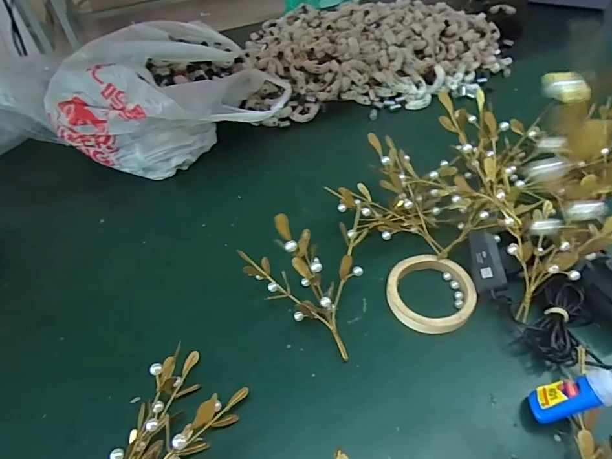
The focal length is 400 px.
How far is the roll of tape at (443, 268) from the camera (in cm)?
46.0
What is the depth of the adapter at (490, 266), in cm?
45.7
